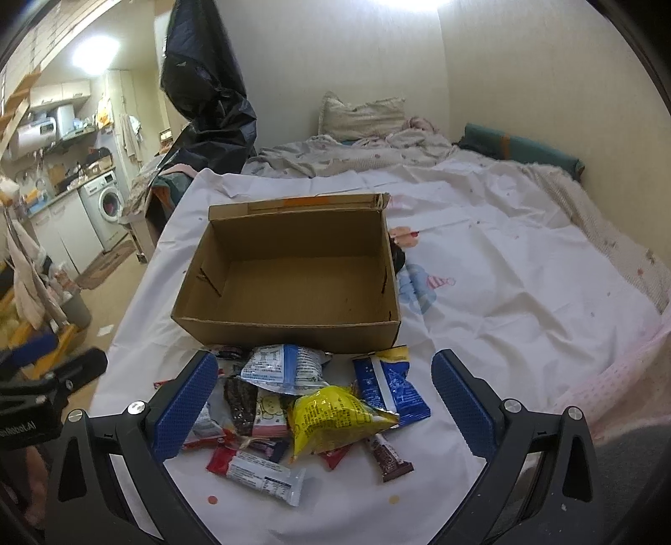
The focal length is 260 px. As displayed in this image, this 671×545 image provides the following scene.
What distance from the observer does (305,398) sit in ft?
0.733

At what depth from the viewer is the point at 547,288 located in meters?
0.324

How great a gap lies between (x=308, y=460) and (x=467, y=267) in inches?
15.63

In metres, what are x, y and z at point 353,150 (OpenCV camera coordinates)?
(0.129, -0.582, 1.066)

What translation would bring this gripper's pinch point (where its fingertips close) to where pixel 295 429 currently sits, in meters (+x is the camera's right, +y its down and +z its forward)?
(-0.029, 0.104, 0.083)

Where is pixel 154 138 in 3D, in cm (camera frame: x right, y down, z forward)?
(-241.9, -199.7, 265.9)

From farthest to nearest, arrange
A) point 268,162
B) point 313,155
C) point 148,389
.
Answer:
point 313,155, point 268,162, point 148,389

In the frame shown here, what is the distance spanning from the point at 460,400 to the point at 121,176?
346.6 centimetres

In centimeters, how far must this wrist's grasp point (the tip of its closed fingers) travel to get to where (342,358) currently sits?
20.9

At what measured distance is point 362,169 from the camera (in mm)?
962

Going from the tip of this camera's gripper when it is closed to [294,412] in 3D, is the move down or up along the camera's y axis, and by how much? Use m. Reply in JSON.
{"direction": "down", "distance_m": 0.090}

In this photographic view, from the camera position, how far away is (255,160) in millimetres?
1146

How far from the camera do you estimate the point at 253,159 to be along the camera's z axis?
3.779 feet

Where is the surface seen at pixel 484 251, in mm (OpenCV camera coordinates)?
(305, -52, 424)

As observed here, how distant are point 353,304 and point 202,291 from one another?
232 millimetres

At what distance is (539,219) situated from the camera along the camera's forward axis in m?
0.505

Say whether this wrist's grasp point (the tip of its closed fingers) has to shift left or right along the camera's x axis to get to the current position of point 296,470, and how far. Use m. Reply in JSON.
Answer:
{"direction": "left", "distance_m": 0.029}

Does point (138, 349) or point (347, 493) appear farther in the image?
point (138, 349)

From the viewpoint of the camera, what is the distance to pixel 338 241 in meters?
0.418

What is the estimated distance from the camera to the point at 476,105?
3.924 ft

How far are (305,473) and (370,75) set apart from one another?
6.471ft

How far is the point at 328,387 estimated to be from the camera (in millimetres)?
230

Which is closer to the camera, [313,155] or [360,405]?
[360,405]

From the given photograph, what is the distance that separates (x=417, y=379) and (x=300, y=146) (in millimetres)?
1440

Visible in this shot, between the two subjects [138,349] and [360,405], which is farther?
[138,349]

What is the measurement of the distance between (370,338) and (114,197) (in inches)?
126.40

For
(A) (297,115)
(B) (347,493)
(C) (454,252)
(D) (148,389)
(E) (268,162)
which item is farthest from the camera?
(A) (297,115)
